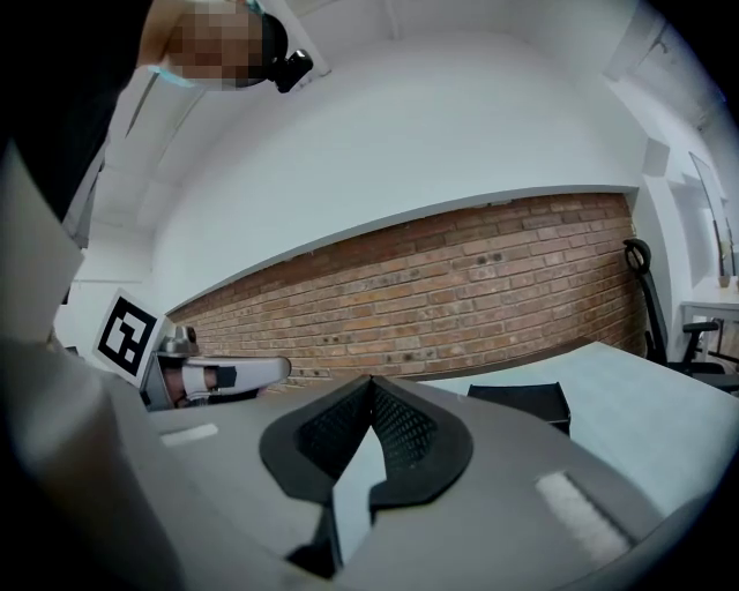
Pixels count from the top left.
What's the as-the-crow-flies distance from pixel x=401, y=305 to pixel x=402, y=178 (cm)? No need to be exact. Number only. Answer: 52
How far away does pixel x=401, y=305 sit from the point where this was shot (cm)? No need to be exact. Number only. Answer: 74
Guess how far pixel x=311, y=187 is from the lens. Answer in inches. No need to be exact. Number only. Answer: 28
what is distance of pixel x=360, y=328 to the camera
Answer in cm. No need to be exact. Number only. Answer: 79
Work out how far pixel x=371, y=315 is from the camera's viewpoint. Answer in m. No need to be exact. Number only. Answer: 0.78
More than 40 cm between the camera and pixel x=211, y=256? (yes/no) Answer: Yes.
